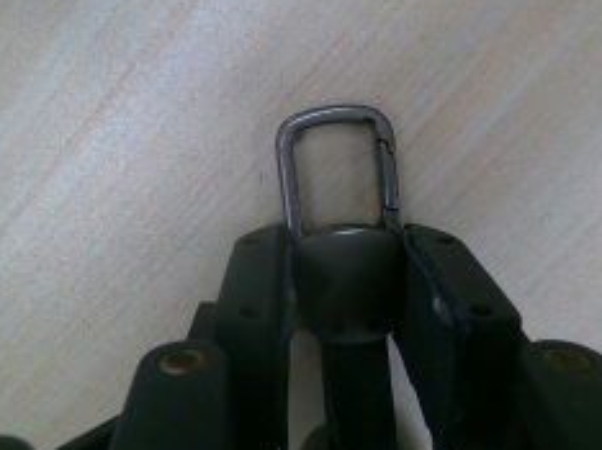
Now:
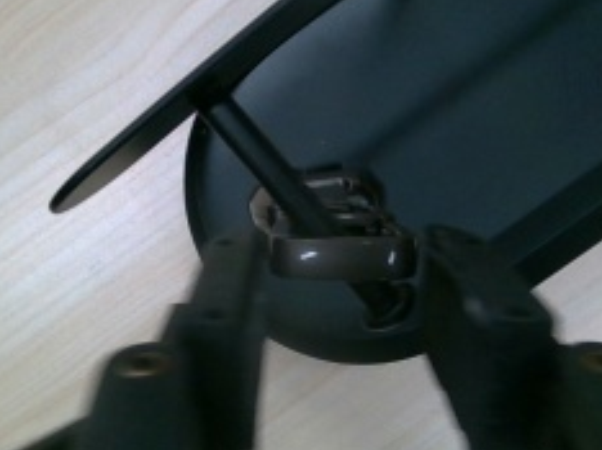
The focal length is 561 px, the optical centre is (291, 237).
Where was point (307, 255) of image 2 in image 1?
moved
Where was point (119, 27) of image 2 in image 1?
out of view
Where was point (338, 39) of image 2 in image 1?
out of view
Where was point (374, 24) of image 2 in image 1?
out of view
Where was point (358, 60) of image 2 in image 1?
out of view
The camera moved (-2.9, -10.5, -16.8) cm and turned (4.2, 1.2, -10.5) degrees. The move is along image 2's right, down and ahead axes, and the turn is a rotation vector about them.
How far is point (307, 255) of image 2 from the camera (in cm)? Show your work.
Match in image 1: it moved, so can't triangulate
Estimated depth ≈ 10.9 cm
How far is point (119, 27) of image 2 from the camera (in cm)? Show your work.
Match in image 1: out of view, so can't triangulate
Estimated depth ≈ 24.4 cm
